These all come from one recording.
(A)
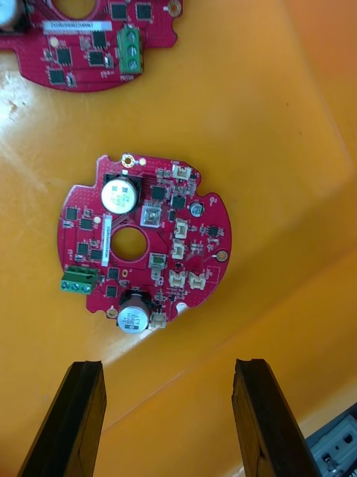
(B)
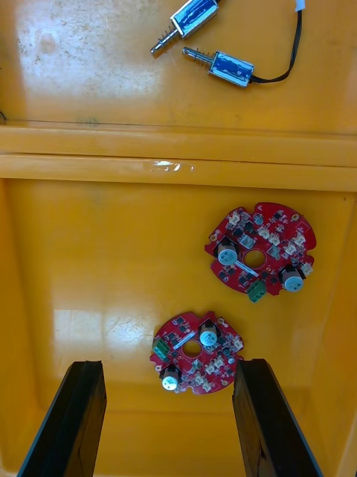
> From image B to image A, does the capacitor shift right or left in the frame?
Left.
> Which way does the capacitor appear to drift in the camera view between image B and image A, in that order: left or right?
Left.
